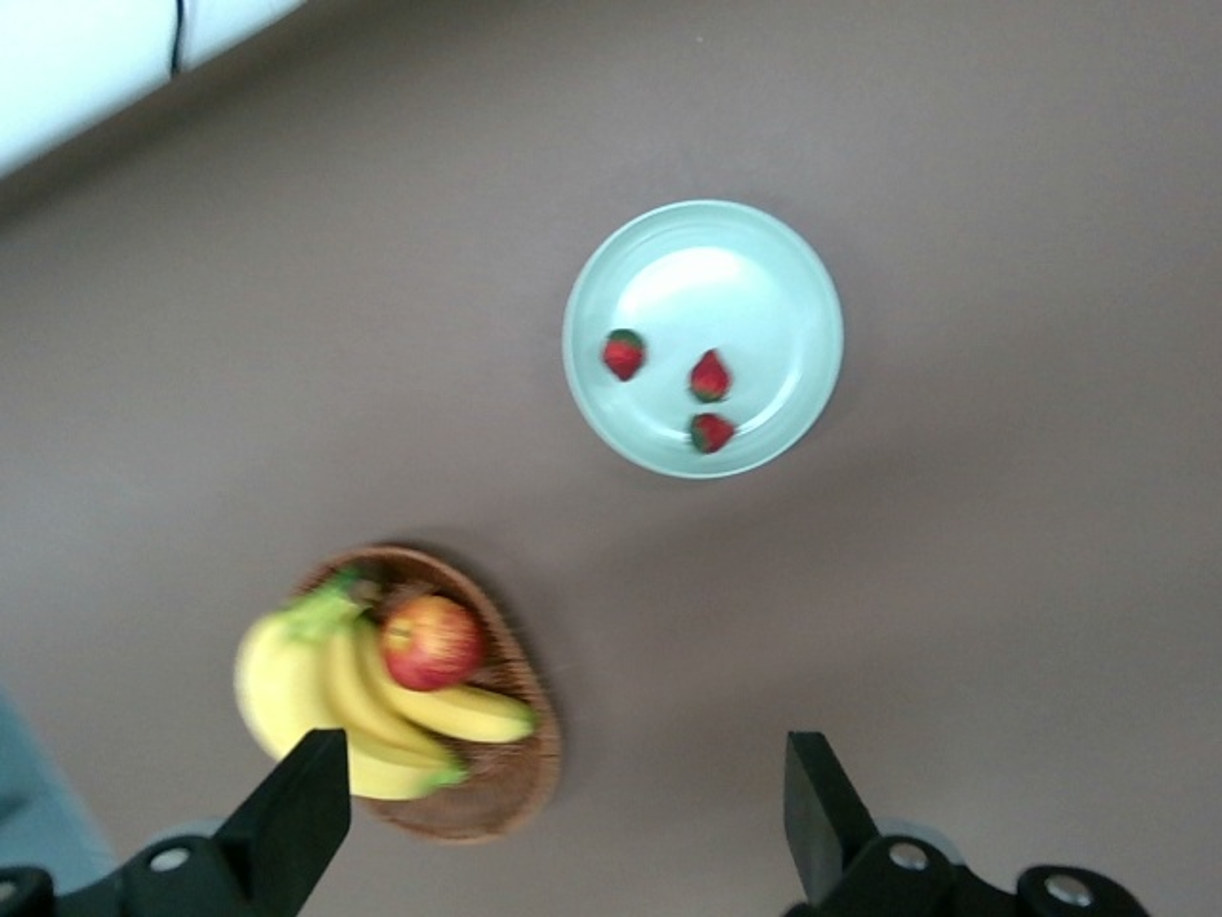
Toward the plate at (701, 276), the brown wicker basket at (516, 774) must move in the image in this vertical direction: up.
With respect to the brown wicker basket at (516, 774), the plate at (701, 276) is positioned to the right in the frame.
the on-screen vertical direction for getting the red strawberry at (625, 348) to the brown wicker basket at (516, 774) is down
